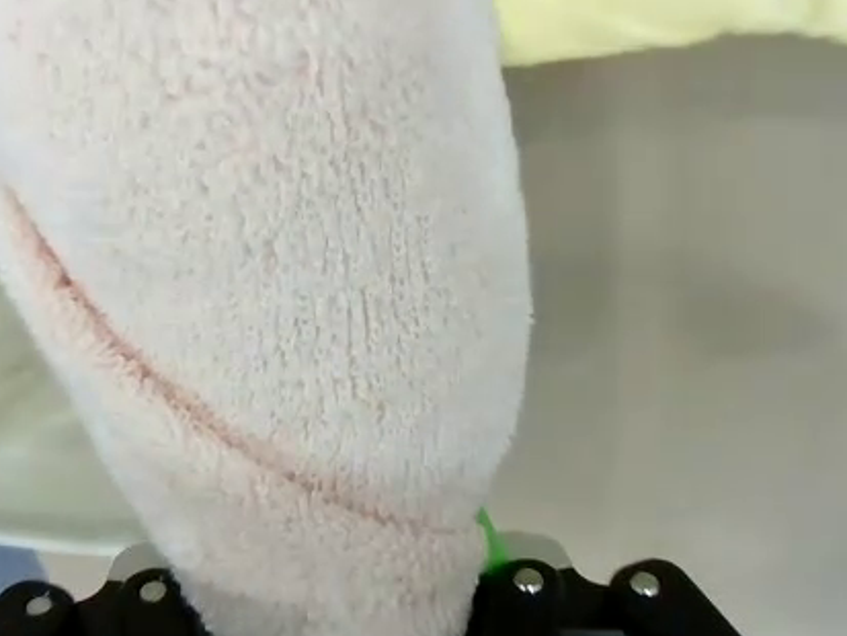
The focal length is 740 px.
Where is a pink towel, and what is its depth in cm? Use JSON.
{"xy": [234, 93], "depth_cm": 6.9}
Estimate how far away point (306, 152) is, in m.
0.073
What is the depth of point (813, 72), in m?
0.269
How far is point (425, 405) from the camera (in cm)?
8.8
